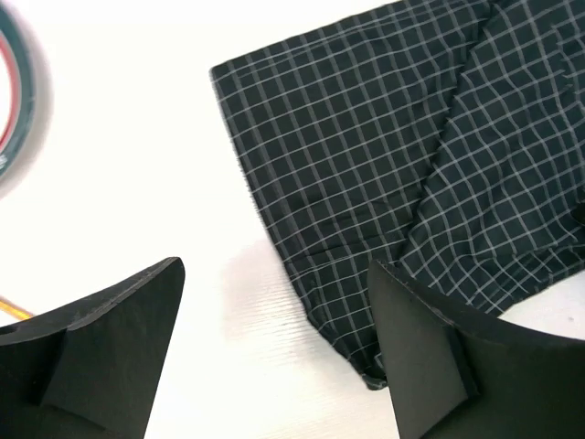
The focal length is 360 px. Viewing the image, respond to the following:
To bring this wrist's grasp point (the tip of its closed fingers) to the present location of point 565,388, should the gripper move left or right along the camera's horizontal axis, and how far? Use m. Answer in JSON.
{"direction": "right", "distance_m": 0.044}

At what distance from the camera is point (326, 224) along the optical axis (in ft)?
1.014

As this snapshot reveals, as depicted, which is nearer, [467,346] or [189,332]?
[467,346]

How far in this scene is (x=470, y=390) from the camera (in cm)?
6.8

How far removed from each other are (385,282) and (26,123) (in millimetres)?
295

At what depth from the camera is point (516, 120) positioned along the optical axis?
32.3 cm

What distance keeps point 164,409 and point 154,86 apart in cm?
27.3

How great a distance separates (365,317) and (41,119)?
1.041 ft

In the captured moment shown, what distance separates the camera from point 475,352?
6.6 cm

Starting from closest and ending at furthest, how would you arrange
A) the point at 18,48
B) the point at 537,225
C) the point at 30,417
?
1. the point at 30,417
2. the point at 18,48
3. the point at 537,225

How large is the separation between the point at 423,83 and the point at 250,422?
0.334 m

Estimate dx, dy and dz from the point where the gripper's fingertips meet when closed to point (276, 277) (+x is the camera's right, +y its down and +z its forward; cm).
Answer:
(-0.5, 2.8, 16.0)

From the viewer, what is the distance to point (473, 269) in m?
0.321

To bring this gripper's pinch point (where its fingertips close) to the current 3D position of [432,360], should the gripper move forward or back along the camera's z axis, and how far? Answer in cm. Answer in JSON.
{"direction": "back", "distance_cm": 6.4}

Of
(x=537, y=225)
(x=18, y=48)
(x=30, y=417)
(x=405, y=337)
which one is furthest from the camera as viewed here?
(x=537, y=225)

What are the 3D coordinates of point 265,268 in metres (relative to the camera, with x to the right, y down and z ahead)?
(-0.020, 0.037, 0.308)

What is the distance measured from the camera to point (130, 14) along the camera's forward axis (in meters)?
0.292

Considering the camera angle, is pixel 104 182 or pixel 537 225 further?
pixel 537 225

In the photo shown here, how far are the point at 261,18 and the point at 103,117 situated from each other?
0.512ft

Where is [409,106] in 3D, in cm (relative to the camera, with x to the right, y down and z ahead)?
(10.6, -10.4, 31.2)

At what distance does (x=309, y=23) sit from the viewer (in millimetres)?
302

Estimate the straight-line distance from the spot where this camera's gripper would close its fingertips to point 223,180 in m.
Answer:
0.170

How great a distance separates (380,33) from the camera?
308 mm

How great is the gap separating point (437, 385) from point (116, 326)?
8.1 centimetres

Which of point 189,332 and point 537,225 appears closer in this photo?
point 189,332

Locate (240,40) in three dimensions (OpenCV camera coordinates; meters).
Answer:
(-0.040, -0.157, 0.301)

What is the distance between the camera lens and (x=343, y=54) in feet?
1.003
